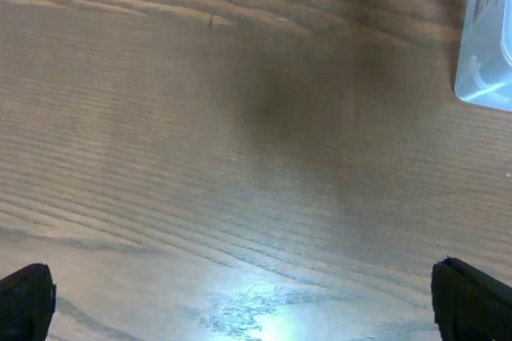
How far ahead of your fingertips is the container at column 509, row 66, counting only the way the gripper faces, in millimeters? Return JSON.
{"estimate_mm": 96}
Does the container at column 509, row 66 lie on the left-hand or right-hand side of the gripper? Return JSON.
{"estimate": "right"}
